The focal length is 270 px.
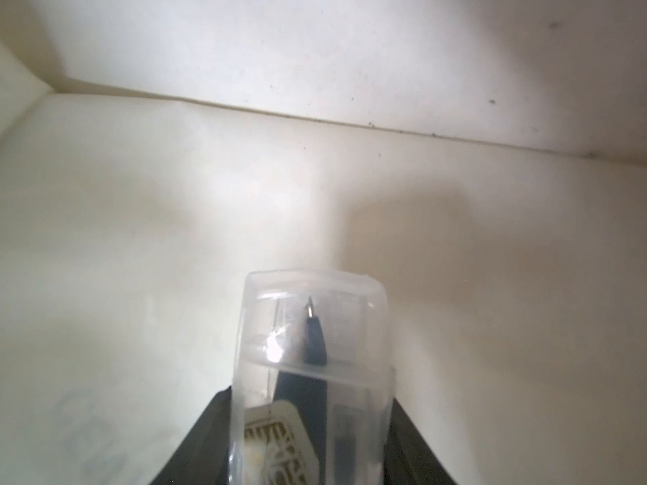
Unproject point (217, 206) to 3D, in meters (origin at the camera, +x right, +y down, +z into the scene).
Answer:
(-0.048, -0.015, 0.119)

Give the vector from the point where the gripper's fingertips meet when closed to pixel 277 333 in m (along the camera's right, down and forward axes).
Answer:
(-0.008, -0.023, -0.001)

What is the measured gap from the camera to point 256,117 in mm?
117

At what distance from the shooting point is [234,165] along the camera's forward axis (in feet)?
0.389

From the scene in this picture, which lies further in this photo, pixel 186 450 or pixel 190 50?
pixel 190 50

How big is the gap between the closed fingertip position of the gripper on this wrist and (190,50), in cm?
13.6

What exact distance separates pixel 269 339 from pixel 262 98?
0.310ft

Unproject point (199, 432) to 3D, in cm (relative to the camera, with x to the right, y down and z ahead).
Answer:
(-3.3, 4.7, 6.9)

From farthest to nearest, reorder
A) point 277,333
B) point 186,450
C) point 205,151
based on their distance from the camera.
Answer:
point 205,151 > point 277,333 > point 186,450

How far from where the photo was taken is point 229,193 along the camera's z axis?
0.119 meters

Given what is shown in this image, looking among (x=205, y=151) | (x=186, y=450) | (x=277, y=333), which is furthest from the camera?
(x=205, y=151)

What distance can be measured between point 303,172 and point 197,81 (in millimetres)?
60

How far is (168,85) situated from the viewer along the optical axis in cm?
11.8

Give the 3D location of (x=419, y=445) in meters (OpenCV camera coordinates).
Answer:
(0.023, 0.047, 0.069)

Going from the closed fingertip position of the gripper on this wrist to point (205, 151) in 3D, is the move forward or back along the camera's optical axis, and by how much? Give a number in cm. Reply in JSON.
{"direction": "forward", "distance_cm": 2.4}

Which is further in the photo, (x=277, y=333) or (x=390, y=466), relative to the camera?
(x=277, y=333)

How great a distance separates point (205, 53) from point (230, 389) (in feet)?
0.402

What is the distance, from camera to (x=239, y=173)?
0.389 ft

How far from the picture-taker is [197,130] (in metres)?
0.117

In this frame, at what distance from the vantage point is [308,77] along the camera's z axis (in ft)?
0.369

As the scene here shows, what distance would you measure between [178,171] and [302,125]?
0.059 m

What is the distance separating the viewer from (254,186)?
4.69 inches

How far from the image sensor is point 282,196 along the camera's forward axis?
0.120 metres

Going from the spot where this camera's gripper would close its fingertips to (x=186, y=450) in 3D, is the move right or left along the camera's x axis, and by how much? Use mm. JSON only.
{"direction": "left", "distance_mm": 26}

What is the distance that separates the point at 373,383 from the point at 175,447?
0.102 metres

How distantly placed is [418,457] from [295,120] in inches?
4.51
